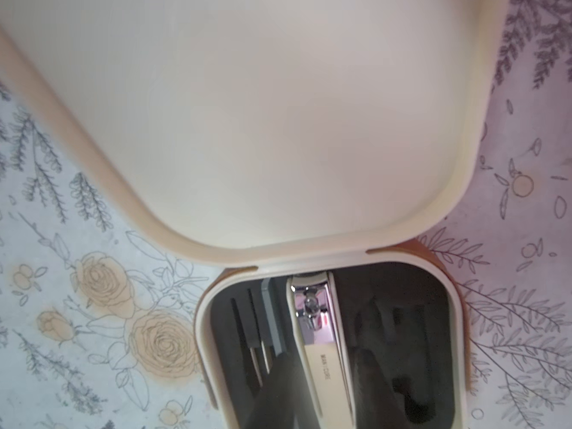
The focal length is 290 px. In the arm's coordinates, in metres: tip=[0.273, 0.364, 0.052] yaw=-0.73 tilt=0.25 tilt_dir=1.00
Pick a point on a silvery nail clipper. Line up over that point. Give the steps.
Silvery nail clipper: pixel (319, 346)
Going straight down, the gripper lands at: (327, 328)
Offset right in the picture ≈ -0.003 m
Offset up in the picture ≈ -0.008 m
Picture right, in the arm's axes = (cos(yaw), sin(yaw)) = (cos(-0.73), sin(-0.73)) = (0.745, -0.667)
Picture up, in the arm's axes = (-sin(yaw), cos(yaw)) = (0.667, 0.745)
Move = offset right × picture right + offset up × picture up = -0.003 × (0.745, -0.667) + (-0.008) × (0.667, 0.745) = (-0.008, -0.004) m
Goal = tip + move = (0.273, 0.364) + (-0.008, -0.004) = (0.265, 0.360) m
Length of the move = √((-0.008)² + (-0.004)²) = 0.009 m
Lined up already (within 0.02 m)? 0.009 < 0.02, so yes
